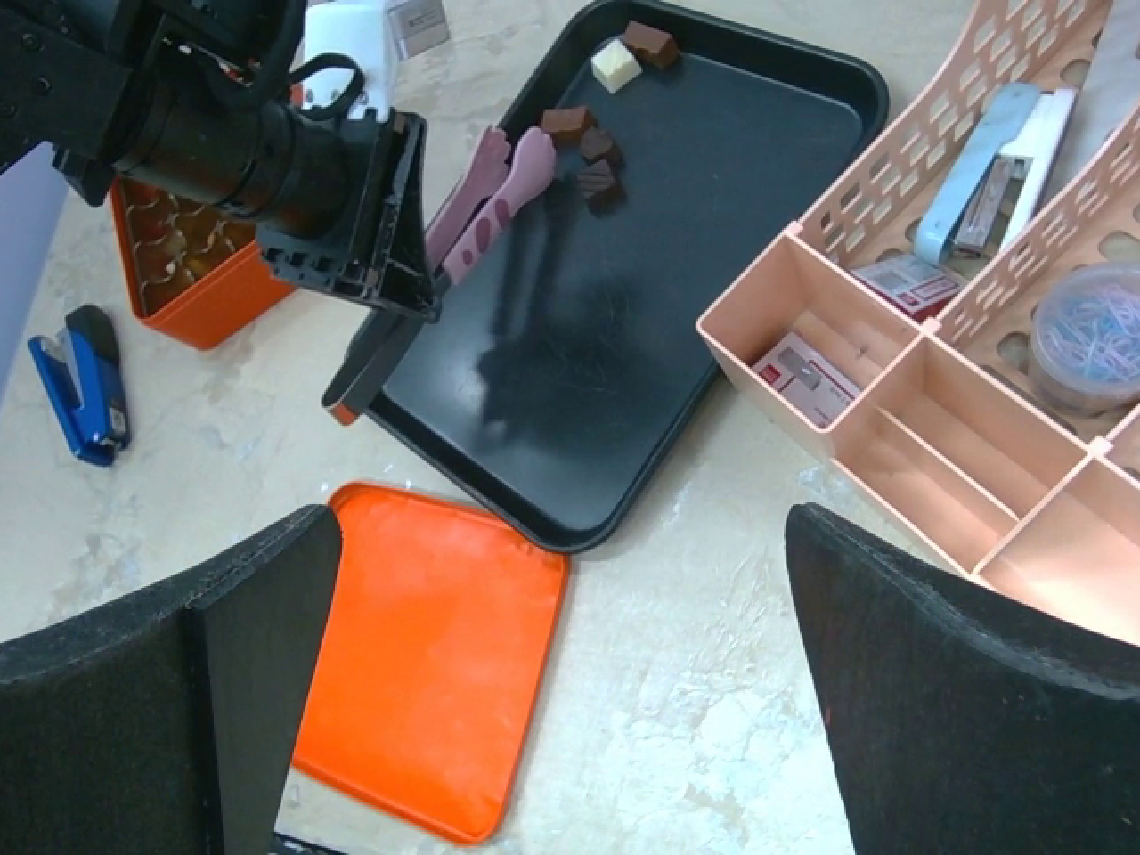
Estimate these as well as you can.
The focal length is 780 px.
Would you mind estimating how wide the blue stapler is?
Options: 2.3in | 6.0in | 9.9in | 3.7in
2.3in
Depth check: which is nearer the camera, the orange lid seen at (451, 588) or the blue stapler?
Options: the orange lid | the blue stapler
the orange lid
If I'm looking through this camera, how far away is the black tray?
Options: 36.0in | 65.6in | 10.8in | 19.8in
19.8in
